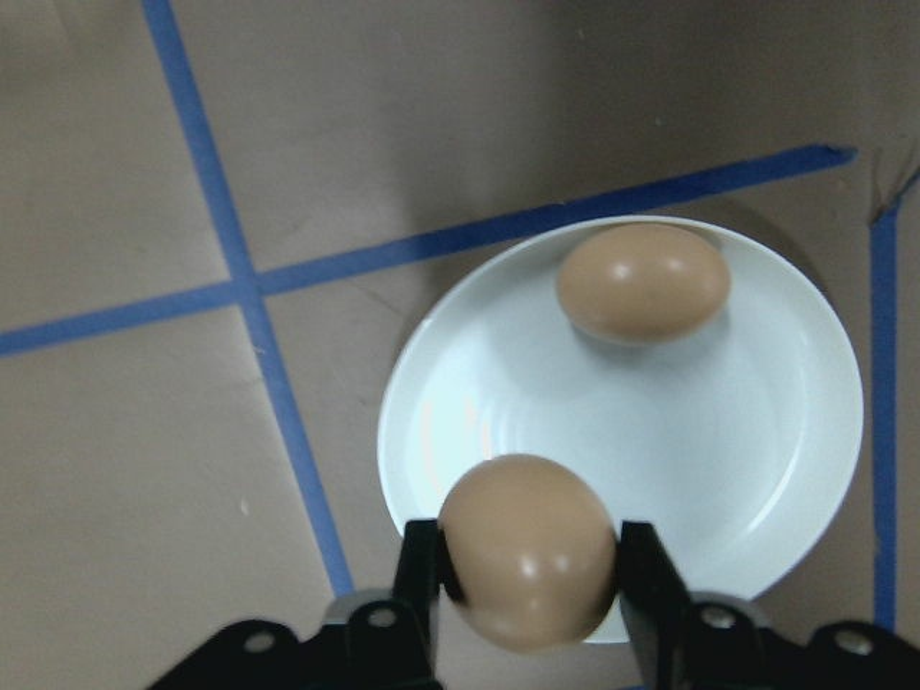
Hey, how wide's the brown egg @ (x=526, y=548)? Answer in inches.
1.5 inches
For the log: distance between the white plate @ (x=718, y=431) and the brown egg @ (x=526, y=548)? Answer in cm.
15.7 centimetres
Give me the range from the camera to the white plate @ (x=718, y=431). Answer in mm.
268 millimetres
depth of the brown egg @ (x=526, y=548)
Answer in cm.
13.9 centimetres
